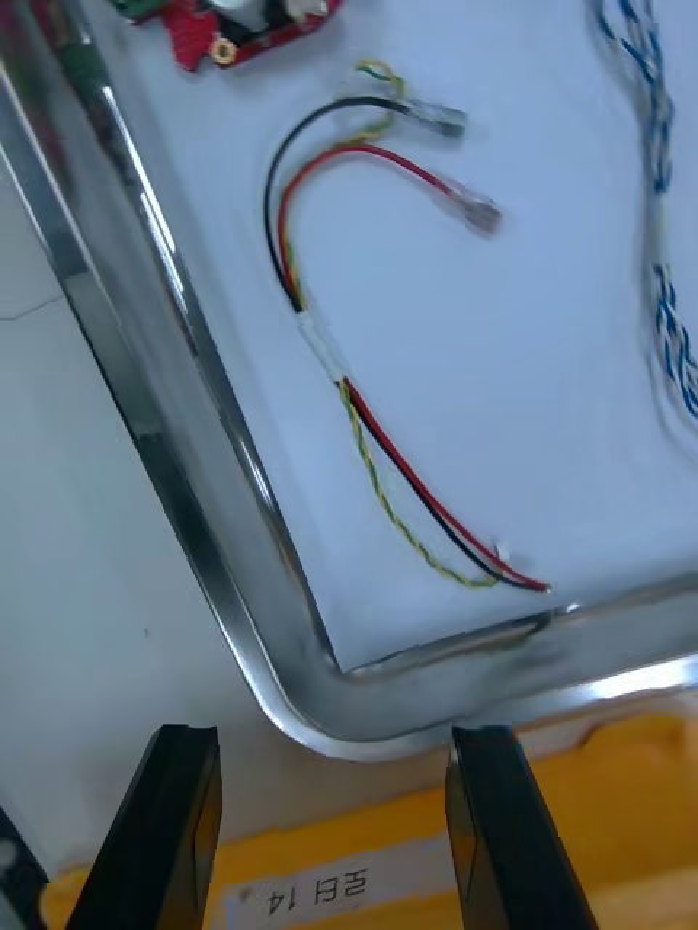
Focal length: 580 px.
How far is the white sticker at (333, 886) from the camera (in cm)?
20.9
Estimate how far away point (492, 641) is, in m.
0.203
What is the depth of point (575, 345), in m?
0.177
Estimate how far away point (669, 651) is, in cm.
18.0
